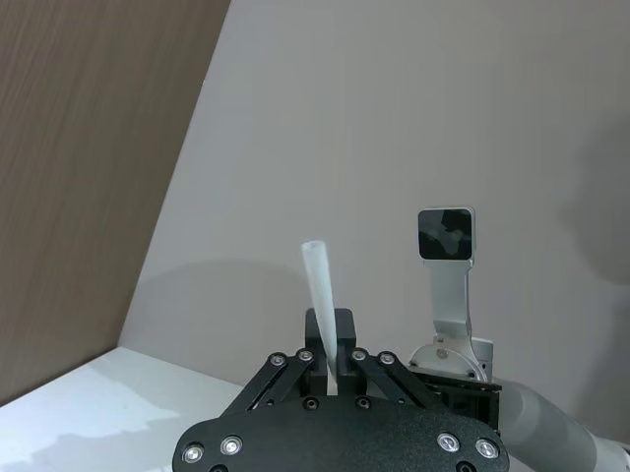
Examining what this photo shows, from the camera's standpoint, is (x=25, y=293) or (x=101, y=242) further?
(x=101, y=242)

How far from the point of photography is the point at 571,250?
0.655m

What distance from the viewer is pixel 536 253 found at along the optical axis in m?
0.661

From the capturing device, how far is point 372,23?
2.295ft

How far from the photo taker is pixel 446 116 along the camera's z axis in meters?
0.686

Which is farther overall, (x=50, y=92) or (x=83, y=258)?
(x=83, y=258)

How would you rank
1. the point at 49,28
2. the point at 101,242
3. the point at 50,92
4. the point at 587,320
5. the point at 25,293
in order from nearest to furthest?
1. the point at 49,28
2. the point at 50,92
3. the point at 25,293
4. the point at 101,242
5. the point at 587,320

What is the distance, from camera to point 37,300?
45.5 centimetres

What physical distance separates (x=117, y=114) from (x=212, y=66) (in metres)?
0.288

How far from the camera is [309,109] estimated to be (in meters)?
0.710

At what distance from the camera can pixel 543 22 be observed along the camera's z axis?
2.198ft

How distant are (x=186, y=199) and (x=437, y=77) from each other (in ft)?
1.658

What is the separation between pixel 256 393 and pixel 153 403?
0.498 m

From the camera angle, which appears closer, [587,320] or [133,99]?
[133,99]

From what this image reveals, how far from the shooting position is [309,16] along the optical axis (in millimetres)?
710

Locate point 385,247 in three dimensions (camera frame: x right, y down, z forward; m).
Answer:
(0.130, 0.017, 0.704)

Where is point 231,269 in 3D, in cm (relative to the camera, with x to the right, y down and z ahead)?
(-15.2, 5.9, 71.8)

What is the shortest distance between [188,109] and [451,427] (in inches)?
27.31

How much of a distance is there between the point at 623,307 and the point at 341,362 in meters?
0.712

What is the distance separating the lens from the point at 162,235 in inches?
28.15

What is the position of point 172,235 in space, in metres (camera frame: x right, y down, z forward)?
(-0.261, -0.005, 0.715)

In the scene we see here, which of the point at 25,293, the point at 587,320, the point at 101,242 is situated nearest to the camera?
the point at 25,293

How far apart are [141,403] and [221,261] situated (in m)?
0.268
